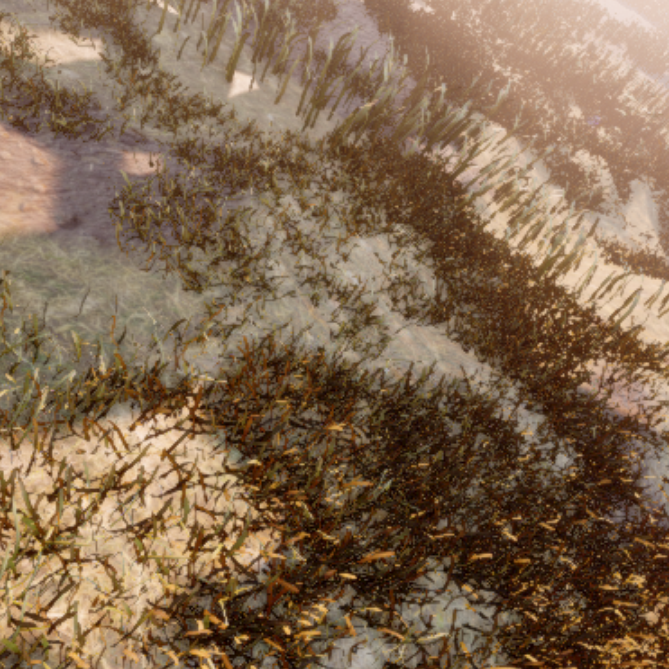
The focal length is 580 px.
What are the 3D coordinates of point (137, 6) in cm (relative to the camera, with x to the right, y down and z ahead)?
(-372, -609, 1102)

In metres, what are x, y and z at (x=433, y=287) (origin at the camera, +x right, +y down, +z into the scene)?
(1.55, -0.71, 9.48)

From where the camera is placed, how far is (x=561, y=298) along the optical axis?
10768mm

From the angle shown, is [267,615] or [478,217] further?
[478,217]

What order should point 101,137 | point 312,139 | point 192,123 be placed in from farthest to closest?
1. point 312,139
2. point 192,123
3. point 101,137

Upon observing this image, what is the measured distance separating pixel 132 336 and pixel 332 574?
254 cm

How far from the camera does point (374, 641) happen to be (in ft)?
14.3

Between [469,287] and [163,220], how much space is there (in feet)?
18.2

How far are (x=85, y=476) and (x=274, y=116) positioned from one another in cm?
829

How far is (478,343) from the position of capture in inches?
354

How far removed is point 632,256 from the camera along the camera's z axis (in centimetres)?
1762

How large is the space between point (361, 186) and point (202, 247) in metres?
3.73

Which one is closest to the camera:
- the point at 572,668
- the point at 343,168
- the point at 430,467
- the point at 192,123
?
the point at 572,668

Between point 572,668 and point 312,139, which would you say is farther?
point 312,139

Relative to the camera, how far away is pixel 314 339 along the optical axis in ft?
22.7

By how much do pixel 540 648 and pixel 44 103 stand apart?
866 centimetres

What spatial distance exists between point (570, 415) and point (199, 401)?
6.12 m

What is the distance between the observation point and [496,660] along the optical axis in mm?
5244

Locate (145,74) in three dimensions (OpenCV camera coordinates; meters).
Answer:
(-2.89, -3.89, 8.82)

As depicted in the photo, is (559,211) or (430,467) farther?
(559,211)

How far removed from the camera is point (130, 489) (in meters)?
3.84

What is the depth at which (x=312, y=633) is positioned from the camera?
3.61m

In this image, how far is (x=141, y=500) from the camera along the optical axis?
3.97 metres
